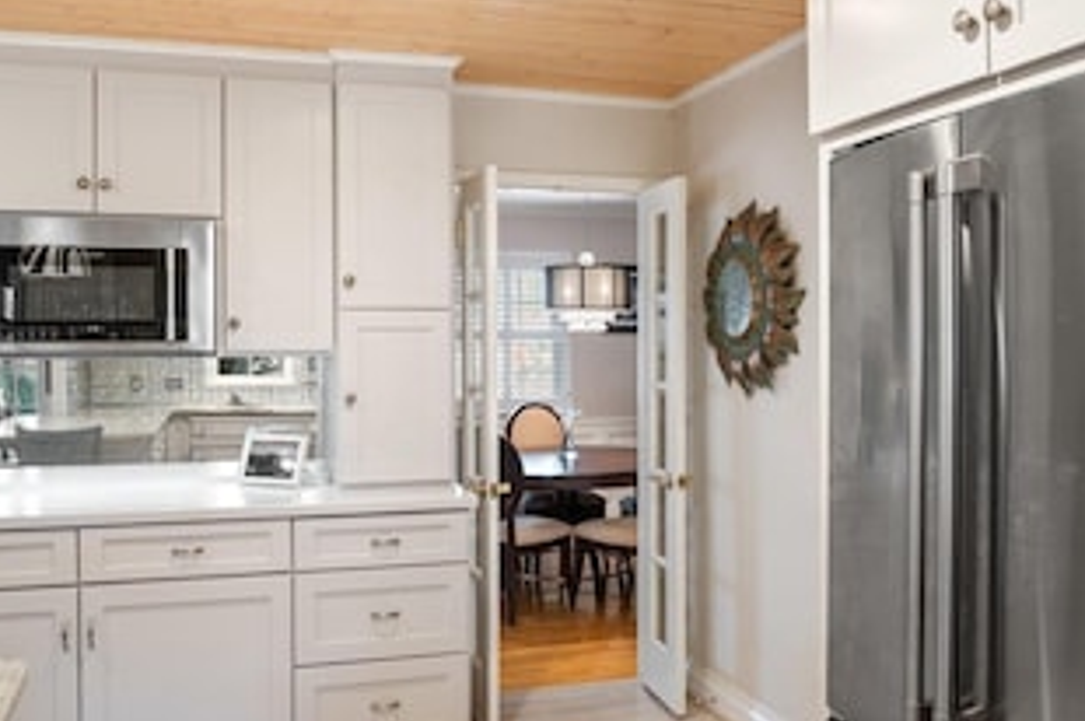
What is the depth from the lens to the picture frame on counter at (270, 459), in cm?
363.7
